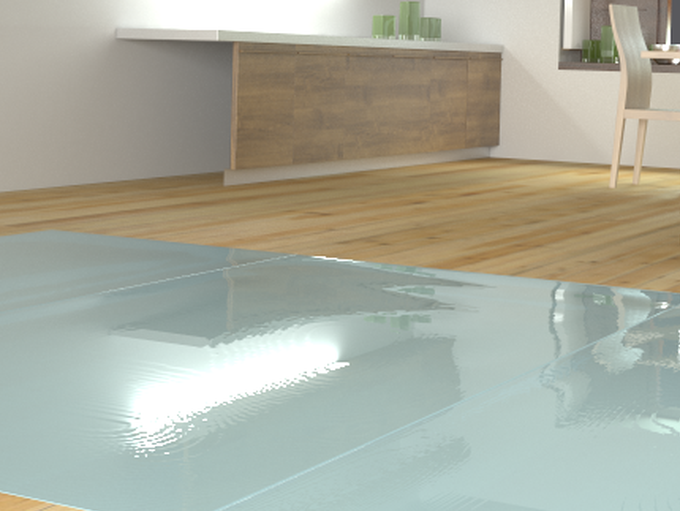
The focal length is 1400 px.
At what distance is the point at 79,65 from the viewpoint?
23.6ft

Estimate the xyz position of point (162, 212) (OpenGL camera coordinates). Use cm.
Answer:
(-75, 19, -609)

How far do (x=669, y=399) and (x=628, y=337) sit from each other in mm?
637

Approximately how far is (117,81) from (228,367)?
4561 mm

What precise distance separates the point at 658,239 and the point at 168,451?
3326 millimetres

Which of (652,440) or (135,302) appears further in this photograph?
(135,302)

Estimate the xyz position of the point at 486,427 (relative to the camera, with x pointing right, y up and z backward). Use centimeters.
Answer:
(27, -32, -263)

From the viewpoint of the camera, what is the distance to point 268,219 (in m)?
5.91

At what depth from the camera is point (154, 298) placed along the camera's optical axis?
13.1ft

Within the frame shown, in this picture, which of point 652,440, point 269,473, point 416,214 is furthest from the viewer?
point 416,214

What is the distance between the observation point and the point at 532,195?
7138 millimetres

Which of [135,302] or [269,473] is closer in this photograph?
[269,473]

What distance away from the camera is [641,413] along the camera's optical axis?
2733mm

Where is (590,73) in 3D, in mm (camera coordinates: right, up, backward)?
(1714, 1237, -9462)

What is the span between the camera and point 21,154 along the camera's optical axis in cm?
694

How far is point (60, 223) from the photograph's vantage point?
5650 millimetres

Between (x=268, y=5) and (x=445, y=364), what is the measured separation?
564cm

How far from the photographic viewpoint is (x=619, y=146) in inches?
299

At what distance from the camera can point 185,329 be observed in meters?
3.54

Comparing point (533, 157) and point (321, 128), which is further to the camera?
point (533, 157)

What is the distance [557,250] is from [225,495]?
3.00 m

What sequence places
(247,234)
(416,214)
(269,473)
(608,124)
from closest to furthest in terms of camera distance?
(269,473), (247,234), (416,214), (608,124)

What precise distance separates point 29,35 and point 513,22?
13.0ft
